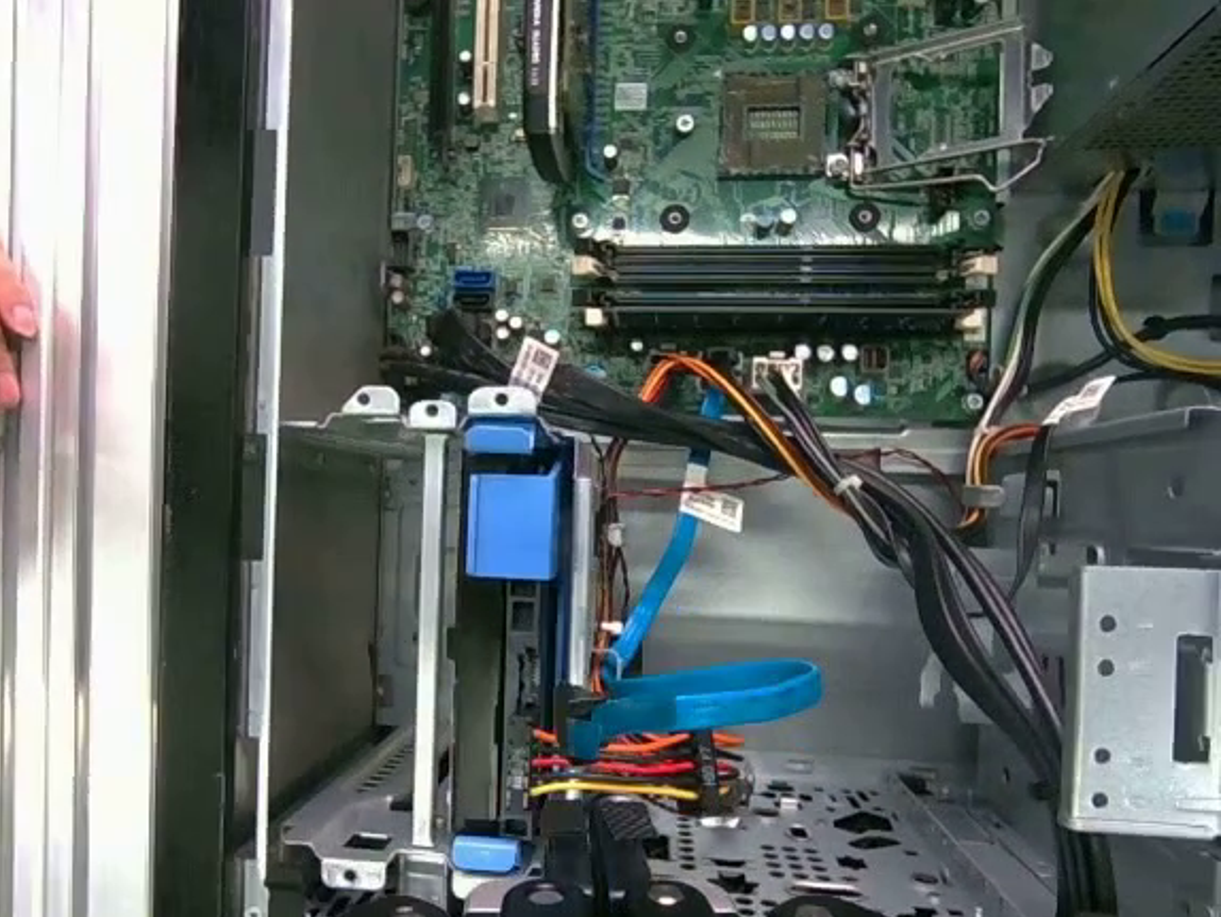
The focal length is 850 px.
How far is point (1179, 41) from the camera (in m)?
0.233
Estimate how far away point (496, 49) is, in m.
0.343
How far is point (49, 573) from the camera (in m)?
0.407
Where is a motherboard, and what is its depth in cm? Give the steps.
Position in the image: (628, 190)
Opposite edges: (393, 198), (997, 209)
Size in pixels = sqrt((997 - 393)^2 + (209 - 198)^2) = 604 px
True size: about 24.6 cm
Distance = focal length * true size / size in pixels = 850 * 24.6 / 604 = 34.6 cm
